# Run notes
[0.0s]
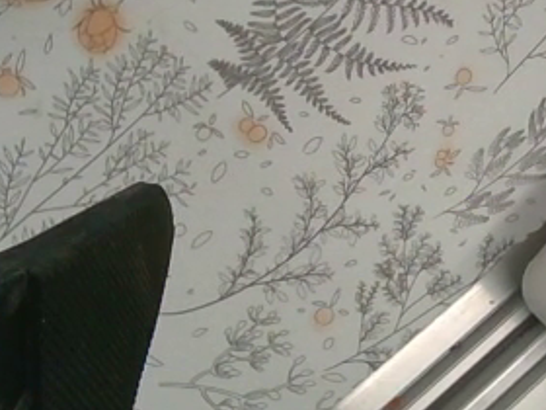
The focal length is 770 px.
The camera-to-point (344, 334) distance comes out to 38.3 centimeters.
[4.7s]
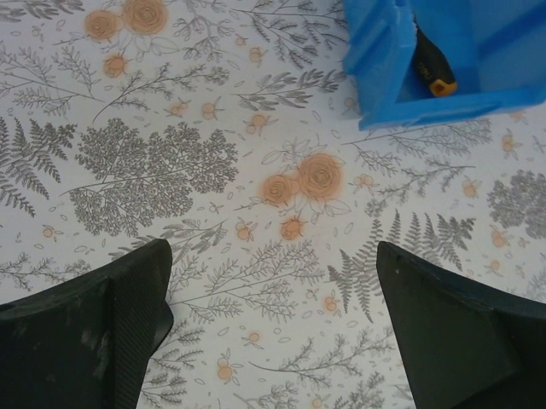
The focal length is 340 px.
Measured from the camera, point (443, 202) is 33.0 centimeters away.
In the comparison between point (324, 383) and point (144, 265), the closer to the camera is point (144, 265).
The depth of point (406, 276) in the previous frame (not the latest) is 38.2 centimeters.
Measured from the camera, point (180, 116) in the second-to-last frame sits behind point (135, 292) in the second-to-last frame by 22.3 centimeters.
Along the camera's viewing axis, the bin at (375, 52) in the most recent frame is 25.3 centimeters out.
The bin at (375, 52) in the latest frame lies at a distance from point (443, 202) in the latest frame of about 16.5 centimeters.
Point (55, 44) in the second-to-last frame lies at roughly 34.7 centimeters from the camera.
